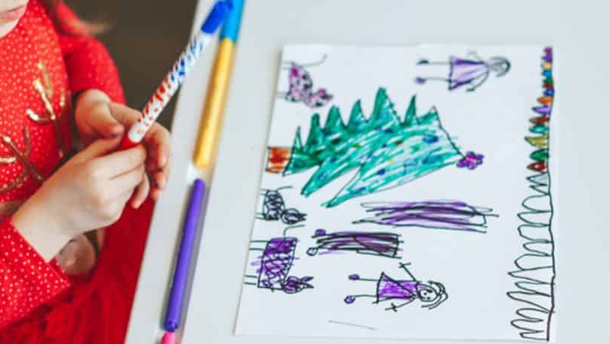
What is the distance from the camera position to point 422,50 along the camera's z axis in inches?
36.9

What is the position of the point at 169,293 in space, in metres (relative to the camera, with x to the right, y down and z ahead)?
(-0.10, 0.09, 0.81)

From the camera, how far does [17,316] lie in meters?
0.92

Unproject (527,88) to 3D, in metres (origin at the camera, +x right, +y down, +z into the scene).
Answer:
(0.18, -0.07, 0.90)

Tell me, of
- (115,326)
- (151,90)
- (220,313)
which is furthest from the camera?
(151,90)

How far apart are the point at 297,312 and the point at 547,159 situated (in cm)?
22

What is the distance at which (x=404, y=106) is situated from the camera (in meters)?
0.90

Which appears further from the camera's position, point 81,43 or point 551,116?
point 81,43

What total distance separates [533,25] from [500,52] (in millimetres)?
42

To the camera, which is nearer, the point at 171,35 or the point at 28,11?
the point at 28,11

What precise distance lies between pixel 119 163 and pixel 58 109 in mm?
185

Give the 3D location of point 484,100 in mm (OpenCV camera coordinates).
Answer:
(142, -57, 897)

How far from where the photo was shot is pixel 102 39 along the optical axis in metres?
2.00

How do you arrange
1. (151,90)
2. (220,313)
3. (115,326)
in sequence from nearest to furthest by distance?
1. (220,313)
2. (115,326)
3. (151,90)

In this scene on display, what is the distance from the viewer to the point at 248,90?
930 mm

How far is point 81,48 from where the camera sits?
1079 mm

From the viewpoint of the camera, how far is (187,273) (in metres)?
0.83

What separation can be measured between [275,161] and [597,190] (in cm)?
24

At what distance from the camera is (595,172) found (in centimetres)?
84

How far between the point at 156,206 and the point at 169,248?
41 millimetres

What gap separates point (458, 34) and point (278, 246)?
254 mm

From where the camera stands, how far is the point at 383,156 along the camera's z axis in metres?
0.87

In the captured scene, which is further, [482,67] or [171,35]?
[171,35]
